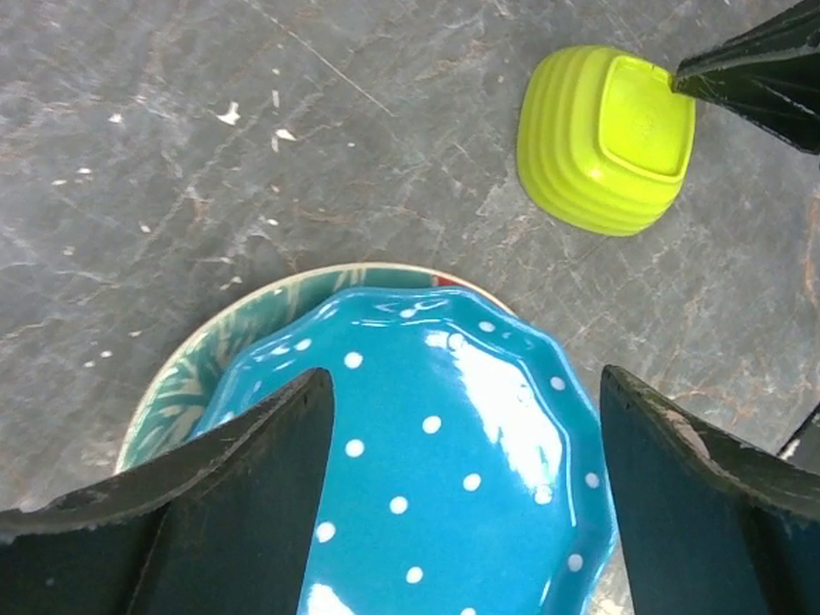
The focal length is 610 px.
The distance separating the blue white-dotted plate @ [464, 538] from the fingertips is 0.159m.
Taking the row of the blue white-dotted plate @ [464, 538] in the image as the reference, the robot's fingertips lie above it.
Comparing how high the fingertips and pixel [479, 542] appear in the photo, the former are higher.
